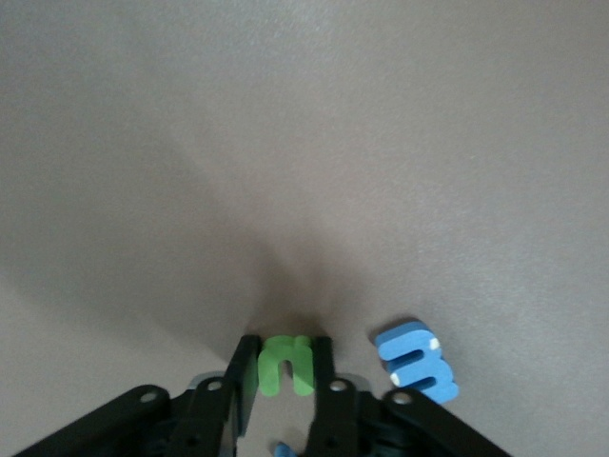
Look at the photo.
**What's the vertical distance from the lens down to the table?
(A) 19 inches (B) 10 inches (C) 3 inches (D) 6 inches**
D

